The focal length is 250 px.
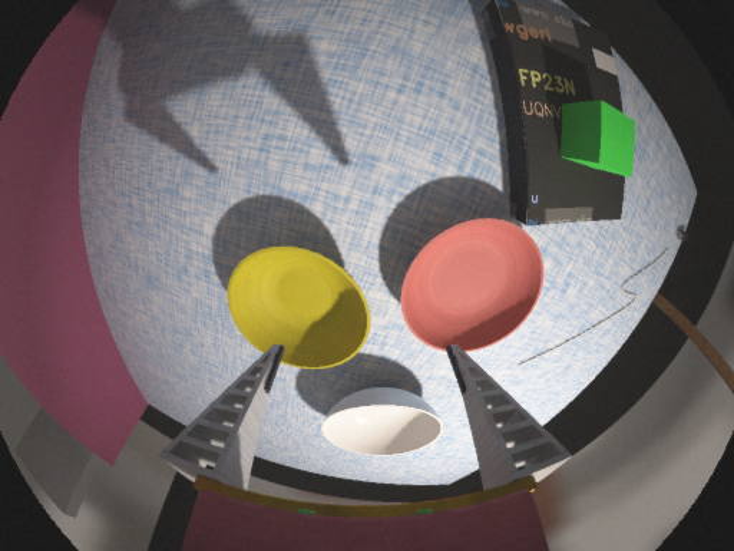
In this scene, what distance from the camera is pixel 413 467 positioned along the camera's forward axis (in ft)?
1.65

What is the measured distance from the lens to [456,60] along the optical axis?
14.5 centimetres

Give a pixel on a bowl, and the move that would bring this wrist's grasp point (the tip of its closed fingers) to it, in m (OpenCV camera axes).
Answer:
(298,306), offset (-0.074, -0.009, 0.126)

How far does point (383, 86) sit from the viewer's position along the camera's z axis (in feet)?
0.53

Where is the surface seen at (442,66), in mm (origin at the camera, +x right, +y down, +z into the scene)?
(63, -175, 150)

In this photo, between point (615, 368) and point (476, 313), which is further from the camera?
point (615, 368)

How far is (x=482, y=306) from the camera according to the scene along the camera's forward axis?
0.826ft

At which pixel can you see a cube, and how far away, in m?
(597, 138), 0.099 m

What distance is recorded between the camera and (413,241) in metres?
0.23

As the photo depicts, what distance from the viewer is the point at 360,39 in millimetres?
141

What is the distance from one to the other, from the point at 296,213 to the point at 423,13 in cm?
22.5

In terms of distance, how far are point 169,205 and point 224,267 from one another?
103 millimetres

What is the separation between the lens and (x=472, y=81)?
15.3 centimetres

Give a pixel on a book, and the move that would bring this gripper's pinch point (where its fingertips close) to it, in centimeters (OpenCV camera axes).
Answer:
(539, 111), offset (13.8, -17.2, -0.5)

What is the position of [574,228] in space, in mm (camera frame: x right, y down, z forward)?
(232, -52, 206)

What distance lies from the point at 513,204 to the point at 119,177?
470 mm

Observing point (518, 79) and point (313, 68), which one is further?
point (313, 68)

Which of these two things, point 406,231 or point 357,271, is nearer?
point 406,231

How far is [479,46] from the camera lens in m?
0.14

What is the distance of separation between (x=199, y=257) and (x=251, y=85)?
0.20 meters
